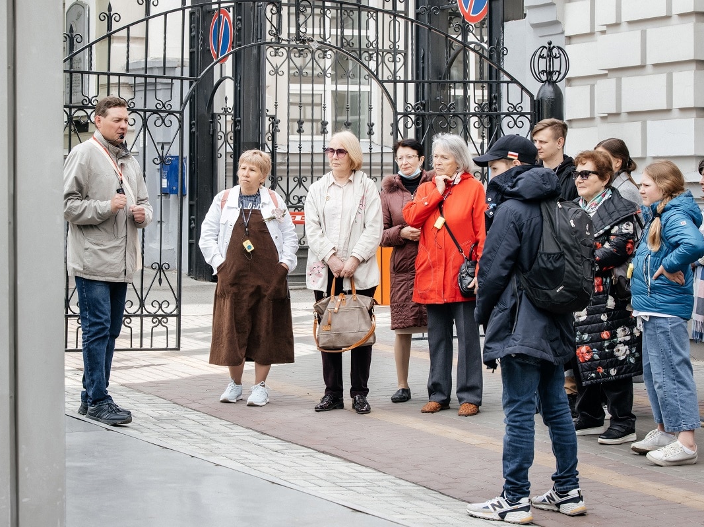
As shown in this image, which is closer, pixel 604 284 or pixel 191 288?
pixel 604 284

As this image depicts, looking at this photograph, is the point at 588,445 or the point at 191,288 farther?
the point at 191,288

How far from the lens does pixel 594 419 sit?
1123cm

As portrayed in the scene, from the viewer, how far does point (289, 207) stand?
87.1 ft

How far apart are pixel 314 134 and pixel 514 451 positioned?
2356cm

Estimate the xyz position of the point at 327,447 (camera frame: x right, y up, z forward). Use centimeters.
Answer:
(-15, -111, 1051)

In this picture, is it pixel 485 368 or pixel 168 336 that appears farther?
pixel 168 336

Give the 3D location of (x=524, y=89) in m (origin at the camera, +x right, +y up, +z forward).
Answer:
(1.65, 1.67, 16.73)

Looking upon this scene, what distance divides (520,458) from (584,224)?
1346 millimetres

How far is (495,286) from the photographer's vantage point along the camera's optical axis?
8.28 m

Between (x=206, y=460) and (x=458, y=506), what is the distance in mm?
1715

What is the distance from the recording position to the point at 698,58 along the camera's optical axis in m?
15.5

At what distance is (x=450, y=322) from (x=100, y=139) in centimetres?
283

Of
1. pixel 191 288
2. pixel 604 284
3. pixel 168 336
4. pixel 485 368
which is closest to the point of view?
pixel 604 284

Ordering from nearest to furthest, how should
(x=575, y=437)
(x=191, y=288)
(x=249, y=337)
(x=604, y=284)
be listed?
1. (x=575, y=437)
2. (x=604, y=284)
3. (x=249, y=337)
4. (x=191, y=288)

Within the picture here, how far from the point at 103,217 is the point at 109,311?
624 millimetres

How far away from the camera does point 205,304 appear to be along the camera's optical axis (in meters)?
23.8

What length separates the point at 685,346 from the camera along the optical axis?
985 cm

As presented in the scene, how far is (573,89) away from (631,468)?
27.2 ft

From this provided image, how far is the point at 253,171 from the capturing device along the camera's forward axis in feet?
40.6

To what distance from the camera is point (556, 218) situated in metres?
8.26

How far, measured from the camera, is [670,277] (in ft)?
32.1

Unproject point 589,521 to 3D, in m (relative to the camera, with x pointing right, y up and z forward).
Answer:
(1.12, -1.22, 8.22)
